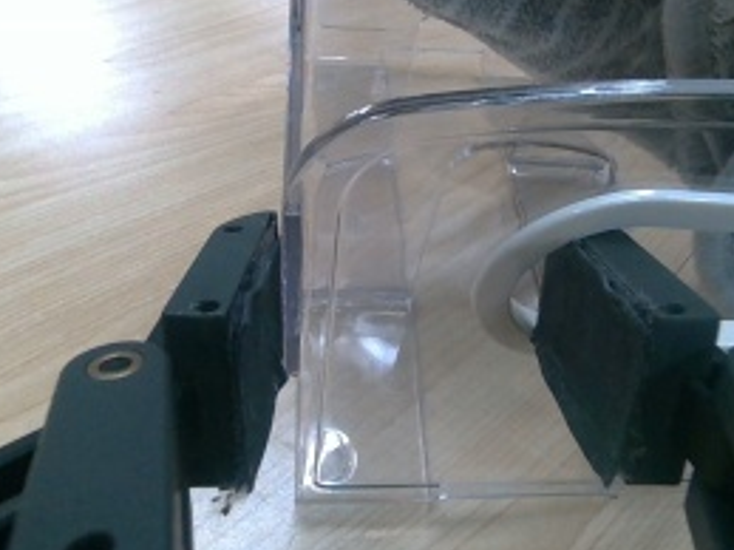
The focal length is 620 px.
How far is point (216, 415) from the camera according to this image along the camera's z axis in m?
0.08

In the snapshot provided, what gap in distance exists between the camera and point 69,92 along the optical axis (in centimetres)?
29.3

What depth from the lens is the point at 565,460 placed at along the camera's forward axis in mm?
200

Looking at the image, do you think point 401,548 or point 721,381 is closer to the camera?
point 721,381

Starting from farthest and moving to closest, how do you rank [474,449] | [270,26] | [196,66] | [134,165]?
[270,26] → [196,66] → [134,165] → [474,449]

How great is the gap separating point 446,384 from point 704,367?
13.9cm

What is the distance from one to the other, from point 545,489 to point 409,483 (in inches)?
1.72

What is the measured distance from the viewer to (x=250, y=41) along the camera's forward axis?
0.34 meters

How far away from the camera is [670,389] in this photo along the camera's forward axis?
79mm

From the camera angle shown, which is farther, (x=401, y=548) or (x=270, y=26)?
(x=270, y=26)

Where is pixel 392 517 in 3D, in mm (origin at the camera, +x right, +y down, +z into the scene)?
(8, 73, 184)

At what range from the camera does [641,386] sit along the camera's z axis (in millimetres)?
80

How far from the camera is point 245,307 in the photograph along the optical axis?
0.278 ft

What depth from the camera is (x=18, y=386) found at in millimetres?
198

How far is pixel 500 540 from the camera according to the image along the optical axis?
0.600 ft

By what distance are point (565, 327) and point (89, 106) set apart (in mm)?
263

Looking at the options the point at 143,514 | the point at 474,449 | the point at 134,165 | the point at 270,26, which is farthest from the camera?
the point at 270,26

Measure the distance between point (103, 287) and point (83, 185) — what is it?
0.184 feet

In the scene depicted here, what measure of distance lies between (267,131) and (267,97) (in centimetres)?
2.7

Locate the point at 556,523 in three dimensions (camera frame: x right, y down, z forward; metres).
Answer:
(0.058, 0.076, 0.188)

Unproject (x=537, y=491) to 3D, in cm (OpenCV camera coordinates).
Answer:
(5.4, 6.8, 19.3)

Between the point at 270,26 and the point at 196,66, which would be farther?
the point at 270,26

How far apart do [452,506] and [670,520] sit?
2.75 inches
